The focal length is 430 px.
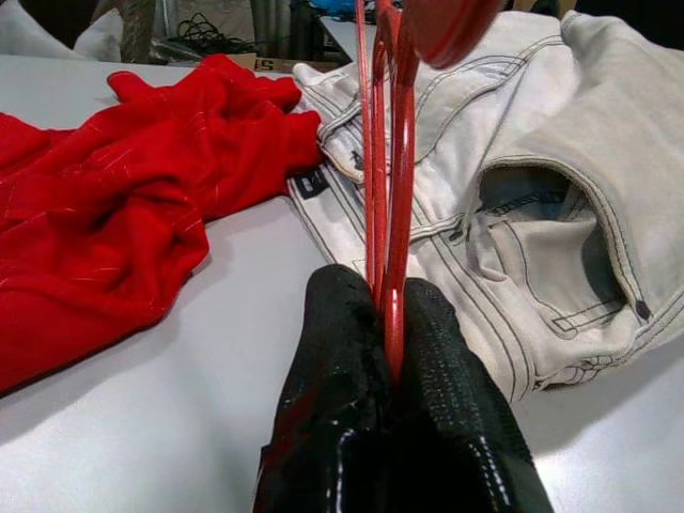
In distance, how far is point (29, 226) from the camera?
22.8cm

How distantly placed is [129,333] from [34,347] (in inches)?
1.60

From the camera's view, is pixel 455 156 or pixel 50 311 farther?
pixel 455 156

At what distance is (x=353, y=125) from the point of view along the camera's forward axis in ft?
1.11

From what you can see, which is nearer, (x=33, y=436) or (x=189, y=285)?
(x=33, y=436)

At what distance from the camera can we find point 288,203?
32.9cm

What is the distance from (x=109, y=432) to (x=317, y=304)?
0.459ft

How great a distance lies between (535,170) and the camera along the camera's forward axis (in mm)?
244

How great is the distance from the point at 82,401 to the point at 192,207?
11.6cm

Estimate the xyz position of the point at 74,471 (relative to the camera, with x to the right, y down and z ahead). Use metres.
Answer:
(-0.097, 0.080, 0.158)

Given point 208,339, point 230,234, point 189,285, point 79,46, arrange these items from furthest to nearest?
point 79,46, point 230,234, point 189,285, point 208,339

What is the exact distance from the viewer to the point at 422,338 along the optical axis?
6.7 cm

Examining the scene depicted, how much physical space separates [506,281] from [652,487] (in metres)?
0.10

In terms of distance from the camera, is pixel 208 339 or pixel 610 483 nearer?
pixel 610 483

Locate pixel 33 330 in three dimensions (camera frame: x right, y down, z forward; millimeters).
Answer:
(-126, 33, 179)

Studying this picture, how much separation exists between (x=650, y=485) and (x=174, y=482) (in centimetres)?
18.3

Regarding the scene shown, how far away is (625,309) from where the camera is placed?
19.4 centimetres

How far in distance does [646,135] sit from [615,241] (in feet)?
0.24

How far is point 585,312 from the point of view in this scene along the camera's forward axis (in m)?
0.20

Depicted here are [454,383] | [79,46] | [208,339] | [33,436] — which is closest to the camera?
[454,383]

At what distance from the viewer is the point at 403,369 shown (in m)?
0.07

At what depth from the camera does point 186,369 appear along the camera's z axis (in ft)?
0.65

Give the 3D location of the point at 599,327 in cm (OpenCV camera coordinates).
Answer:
(11.6, 3.4, 19.2)
